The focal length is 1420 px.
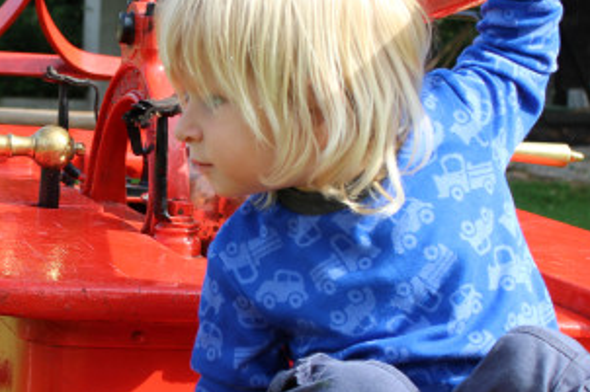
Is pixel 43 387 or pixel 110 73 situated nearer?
pixel 43 387

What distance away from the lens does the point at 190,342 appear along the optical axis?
6.12ft

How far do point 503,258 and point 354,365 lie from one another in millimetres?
282

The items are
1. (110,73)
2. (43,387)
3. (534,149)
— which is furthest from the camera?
(110,73)

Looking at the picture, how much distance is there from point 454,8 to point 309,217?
1.87 feet

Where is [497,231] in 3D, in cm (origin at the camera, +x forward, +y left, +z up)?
(161, -22, -4)

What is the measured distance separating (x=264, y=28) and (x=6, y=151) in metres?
1.01

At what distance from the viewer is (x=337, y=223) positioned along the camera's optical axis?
1534 millimetres

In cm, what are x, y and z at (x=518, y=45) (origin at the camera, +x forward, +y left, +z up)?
(173, -26, 18)

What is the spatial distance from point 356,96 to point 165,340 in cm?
54

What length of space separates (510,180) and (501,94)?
12.5m

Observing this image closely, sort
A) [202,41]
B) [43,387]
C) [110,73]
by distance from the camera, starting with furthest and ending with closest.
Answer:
[110,73] → [43,387] → [202,41]

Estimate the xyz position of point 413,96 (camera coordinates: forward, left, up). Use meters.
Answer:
(1.52, -0.12, 0.10)

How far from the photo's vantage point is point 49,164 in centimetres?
232

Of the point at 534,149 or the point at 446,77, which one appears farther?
the point at 534,149

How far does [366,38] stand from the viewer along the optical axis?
57.7 inches

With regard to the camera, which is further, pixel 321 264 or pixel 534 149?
pixel 534 149

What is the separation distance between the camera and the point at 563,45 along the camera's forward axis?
15.9m

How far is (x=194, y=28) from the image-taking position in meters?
1.46

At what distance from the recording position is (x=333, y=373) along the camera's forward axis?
138 cm

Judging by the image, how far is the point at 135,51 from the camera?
7.84ft

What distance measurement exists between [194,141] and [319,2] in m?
0.20

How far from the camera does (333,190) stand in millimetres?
1503
